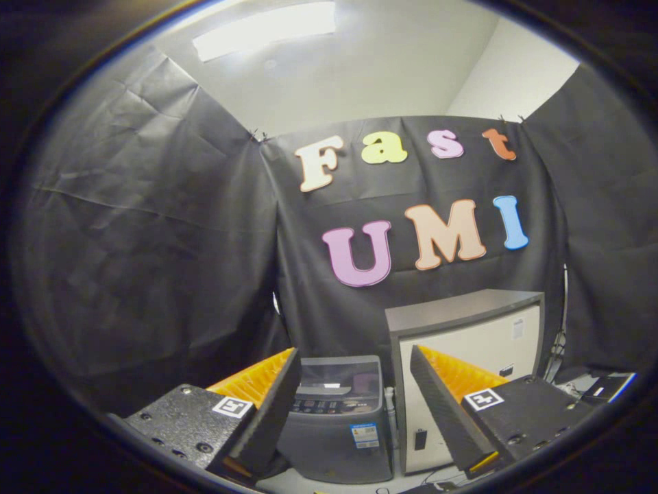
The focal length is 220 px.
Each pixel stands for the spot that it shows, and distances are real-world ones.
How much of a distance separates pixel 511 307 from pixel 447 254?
499 mm

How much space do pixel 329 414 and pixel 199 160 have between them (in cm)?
90.9

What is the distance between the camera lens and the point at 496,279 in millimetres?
755

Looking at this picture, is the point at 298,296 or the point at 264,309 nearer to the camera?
the point at 264,309

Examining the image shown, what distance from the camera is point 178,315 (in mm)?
423

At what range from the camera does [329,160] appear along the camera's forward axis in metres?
1.04

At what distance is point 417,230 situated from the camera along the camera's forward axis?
854 mm

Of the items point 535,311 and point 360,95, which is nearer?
point 535,311

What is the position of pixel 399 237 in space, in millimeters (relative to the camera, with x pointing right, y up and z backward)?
(287, 45, -889)

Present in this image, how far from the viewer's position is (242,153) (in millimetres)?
900

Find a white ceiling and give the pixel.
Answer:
[358, 75]

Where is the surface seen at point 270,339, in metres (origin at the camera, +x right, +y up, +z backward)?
(-0.244, -0.414, -0.804)

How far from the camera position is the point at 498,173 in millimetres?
816

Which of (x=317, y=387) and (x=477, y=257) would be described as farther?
(x=477, y=257)

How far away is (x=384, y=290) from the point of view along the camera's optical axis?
2.970 feet

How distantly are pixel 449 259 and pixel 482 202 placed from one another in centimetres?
35.0

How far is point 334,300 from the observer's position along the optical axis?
37.55 inches

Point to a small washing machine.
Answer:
(338,425)

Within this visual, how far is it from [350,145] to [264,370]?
1164 millimetres
